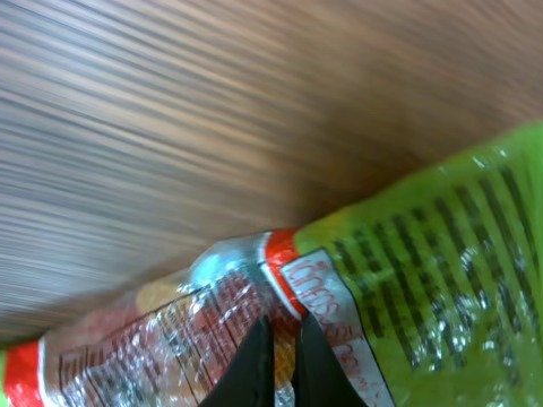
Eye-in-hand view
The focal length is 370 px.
I want to know how far pixel (446,182) is from the camera.
A: 32.8 centimeters B: 18.8 centimeters C: 57.3 centimeters D: 10.8 centimeters
Answer:
D
Guess how far pixel (310,277) is from the lens.
A: 17.8 centimeters B: 10.4 centimeters
Answer:
B
i need the depth for pixel (93,86)
A: 31.5 centimeters B: 16.8 centimeters C: 58.8 centimeters D: 9.0 centimeters
Answer:
D
Work out how far pixel (75,208) is from the camera's viewpoint.
A: 9.8 centimeters B: 5.5 centimeters C: 3.0 centimeters
Answer:
A
Depth reading at pixel (102,200)?
A: 9.9 centimeters B: 6.7 centimeters
Answer:
A
In this picture, how far from the camera is pixel (200,159)?
A: 83.5 centimeters B: 9.8 centimeters C: 40.9 centimeters D: 20.1 centimeters
Answer:
B
i need the depth for pixel (55,184)
A: 9.6 centimeters B: 4.4 centimeters C: 21.1 centimeters
Answer:
A
